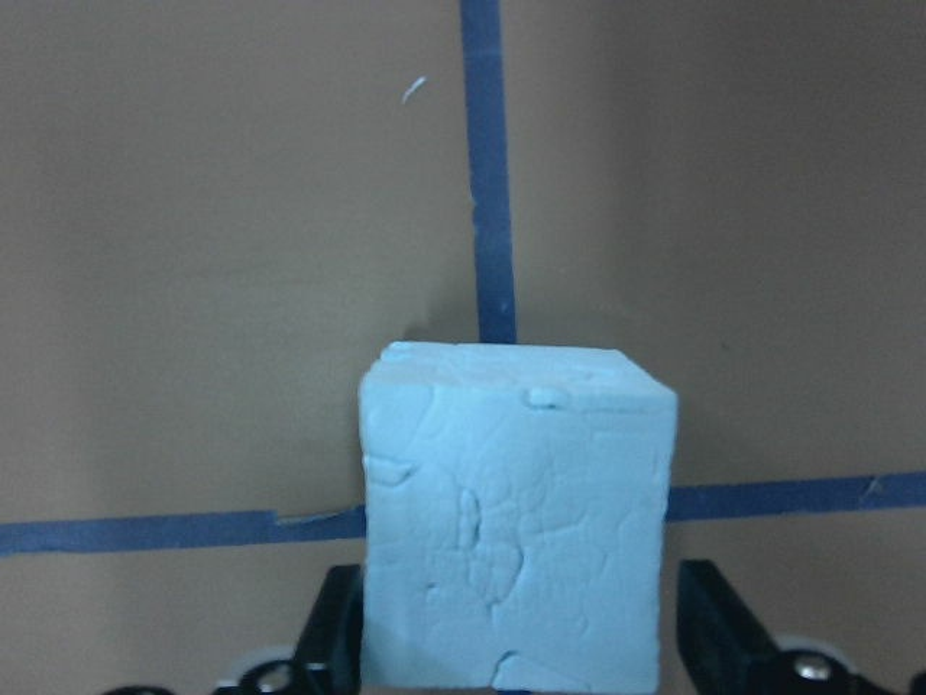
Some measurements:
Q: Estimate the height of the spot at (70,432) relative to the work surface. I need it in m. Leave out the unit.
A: 0.000
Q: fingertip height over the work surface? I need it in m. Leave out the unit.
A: 0.028
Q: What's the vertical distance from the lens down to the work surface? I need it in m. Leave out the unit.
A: 0.178
